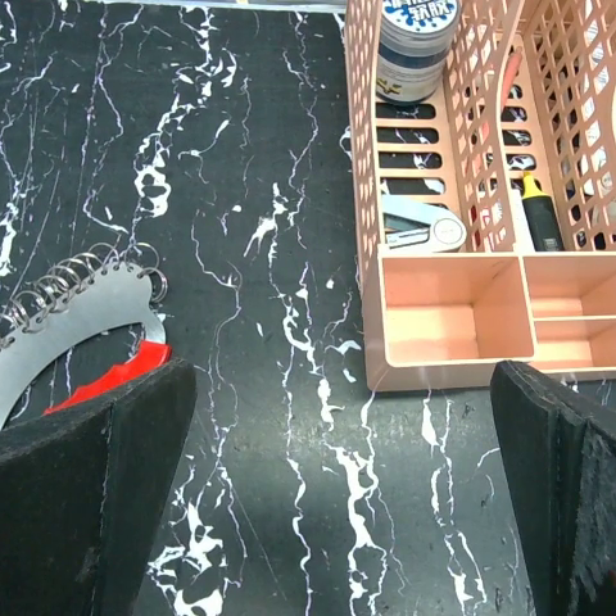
Q: how far left-right is the orange slotted desk organiser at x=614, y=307 relative to the hand
Options: right: 0.17 m | left: 0.17 m
A: right: 0.17 m
Q: How much more must the gripper move forward for its fingers to be level with the orange slotted desk organiser?
Options: 0.21 m | 0.13 m
A: 0.13 m
